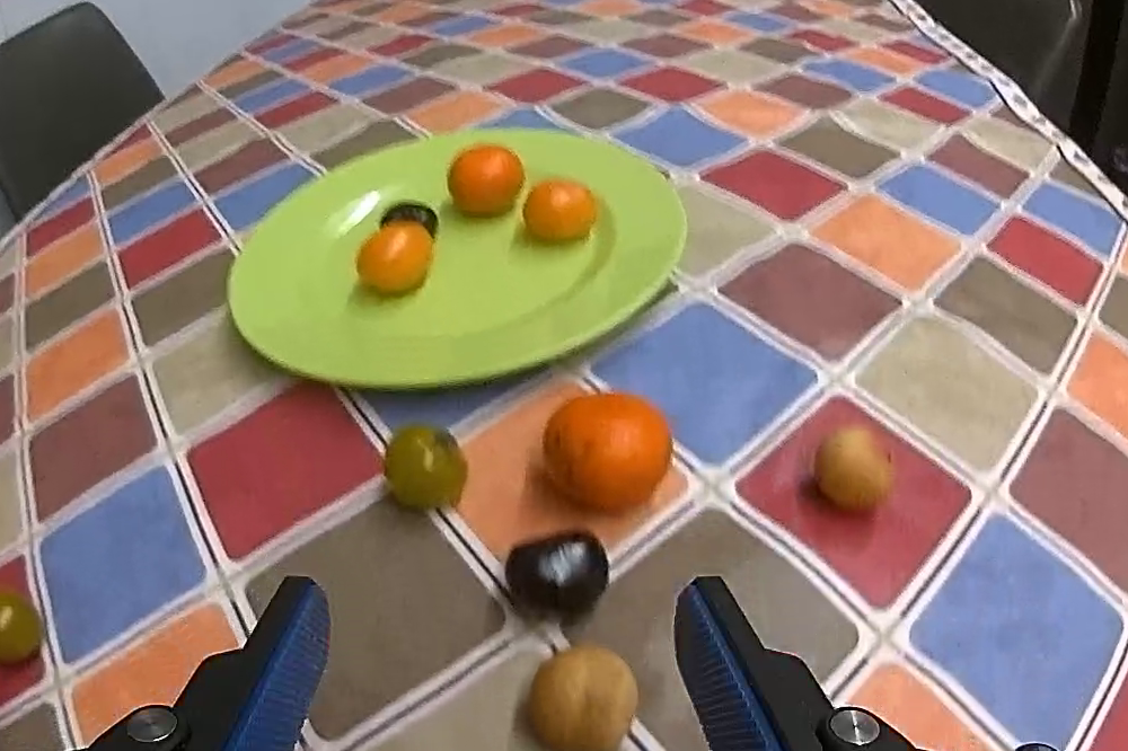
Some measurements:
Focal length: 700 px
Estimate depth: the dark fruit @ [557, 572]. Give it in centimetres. 18.8 centimetres
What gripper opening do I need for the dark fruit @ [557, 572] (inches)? 1.1 inches
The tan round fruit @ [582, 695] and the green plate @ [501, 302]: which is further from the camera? the green plate
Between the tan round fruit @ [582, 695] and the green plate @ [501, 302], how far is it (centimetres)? 18.5 centimetres
